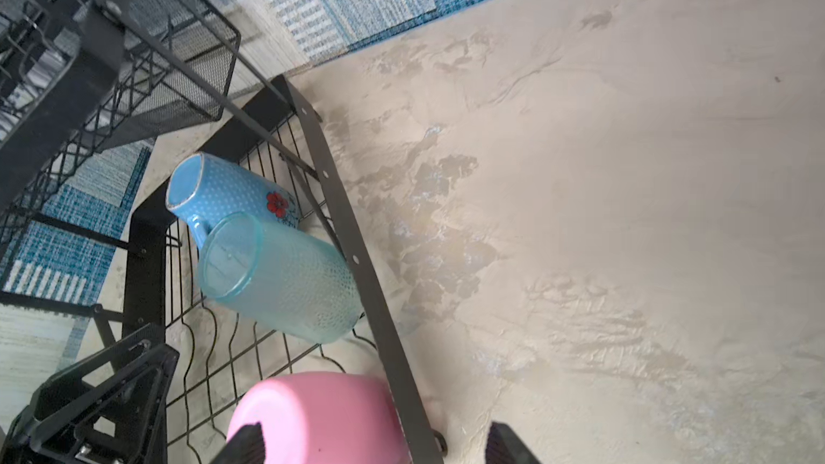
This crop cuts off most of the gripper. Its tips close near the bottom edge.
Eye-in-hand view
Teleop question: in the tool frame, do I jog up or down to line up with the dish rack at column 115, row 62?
up

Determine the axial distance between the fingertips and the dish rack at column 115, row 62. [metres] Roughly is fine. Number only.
0.13

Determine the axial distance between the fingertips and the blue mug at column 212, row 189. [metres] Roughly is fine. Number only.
0.24

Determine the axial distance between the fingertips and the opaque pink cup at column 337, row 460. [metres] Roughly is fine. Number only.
0.06

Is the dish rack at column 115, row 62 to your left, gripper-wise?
yes

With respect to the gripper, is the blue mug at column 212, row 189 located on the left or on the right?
left

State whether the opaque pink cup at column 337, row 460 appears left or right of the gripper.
left

